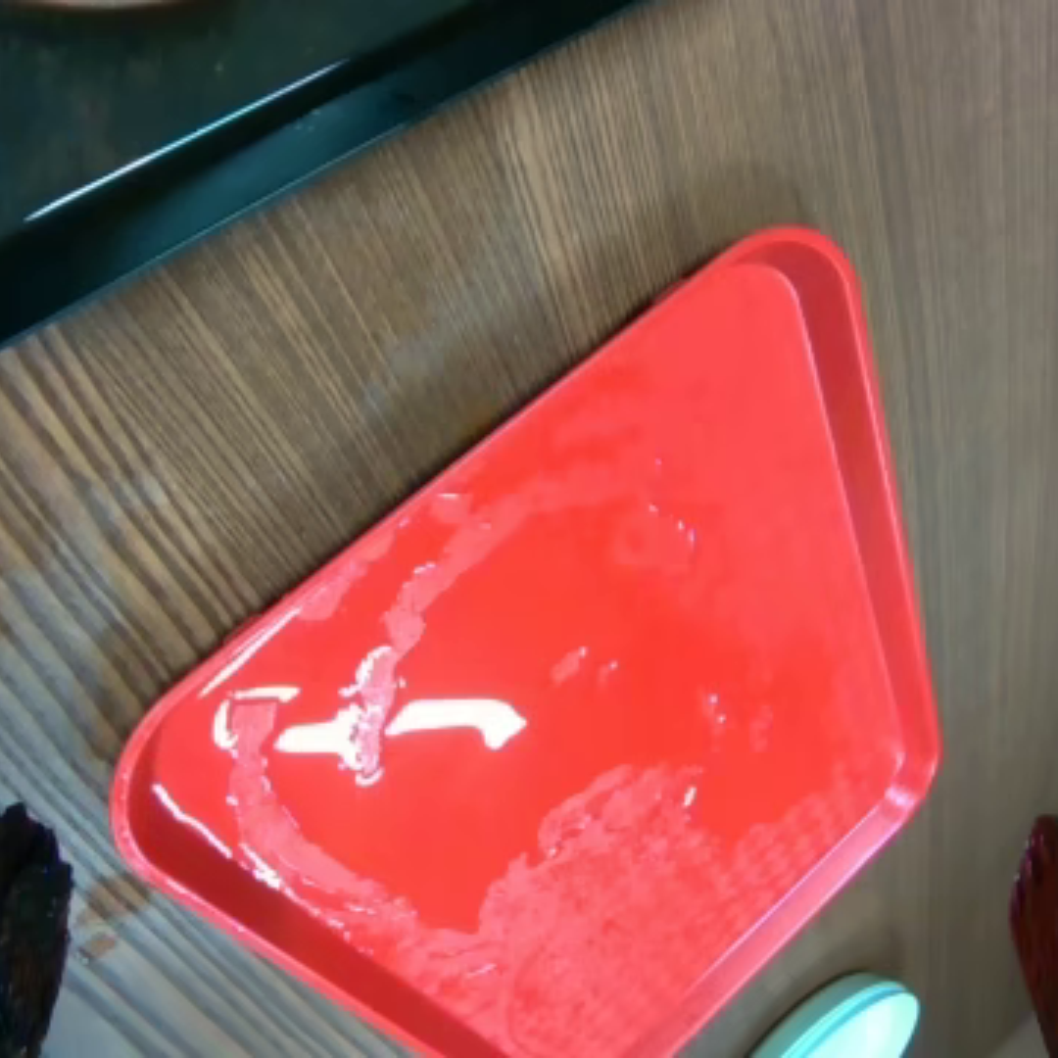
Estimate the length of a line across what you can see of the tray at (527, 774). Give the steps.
Physical size ≈ 30.1 cm
Edge pixels: (292, 968), (894, 498)
Apparent size = sqrt((894 - 292)^2 + (968 - 498)^2) = 764 px
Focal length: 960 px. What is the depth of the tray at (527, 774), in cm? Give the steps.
Depth = focal length * physical size / apparent size = 960 * 30.1 / 764 = 37.8 cm
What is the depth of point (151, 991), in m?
0.321
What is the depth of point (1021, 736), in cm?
64.3
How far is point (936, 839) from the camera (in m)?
0.640
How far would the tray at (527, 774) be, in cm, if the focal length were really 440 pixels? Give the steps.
Depth = focal length * physical size / apparent size = 440 * 30.1 / 764 = 17.3 cm
